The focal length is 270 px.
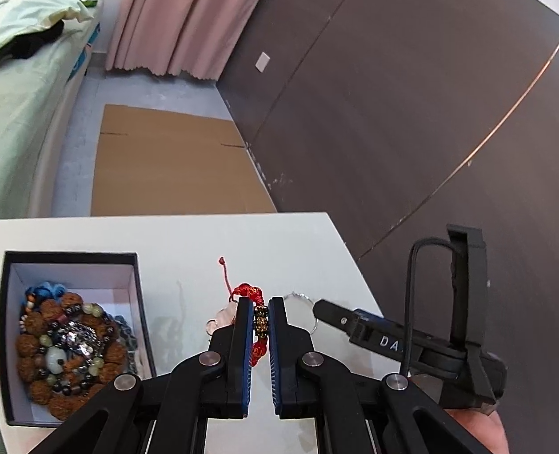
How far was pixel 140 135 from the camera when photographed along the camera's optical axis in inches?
38.68

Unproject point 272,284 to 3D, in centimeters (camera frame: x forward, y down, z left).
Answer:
(29.8, 6.3, 0.7)

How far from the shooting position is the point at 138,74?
1.27 metres

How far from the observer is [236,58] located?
138.7cm

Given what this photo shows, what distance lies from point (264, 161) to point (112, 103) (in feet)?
2.59

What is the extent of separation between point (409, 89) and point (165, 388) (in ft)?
2.70

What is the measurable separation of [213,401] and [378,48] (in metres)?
0.95

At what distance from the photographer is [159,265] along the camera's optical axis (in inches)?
9.49

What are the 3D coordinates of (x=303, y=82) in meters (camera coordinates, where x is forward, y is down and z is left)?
(0.972, -0.568, -0.102)

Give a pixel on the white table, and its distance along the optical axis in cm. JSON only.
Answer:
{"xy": [177, 246], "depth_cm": 26.5}

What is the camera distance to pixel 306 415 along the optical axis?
0.07 metres

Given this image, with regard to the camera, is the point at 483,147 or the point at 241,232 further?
the point at 483,147

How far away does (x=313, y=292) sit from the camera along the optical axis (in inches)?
12.55

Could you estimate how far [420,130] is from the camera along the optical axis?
628 millimetres

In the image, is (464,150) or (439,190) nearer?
(464,150)

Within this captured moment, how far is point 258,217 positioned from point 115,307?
207 mm

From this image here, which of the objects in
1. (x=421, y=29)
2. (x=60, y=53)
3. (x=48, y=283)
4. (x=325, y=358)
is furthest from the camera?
(x=421, y=29)

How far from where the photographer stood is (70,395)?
11.5cm

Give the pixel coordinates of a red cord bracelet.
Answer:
(259, 326)

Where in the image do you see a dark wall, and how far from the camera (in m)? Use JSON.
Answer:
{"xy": [412, 104], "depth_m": 0.638}
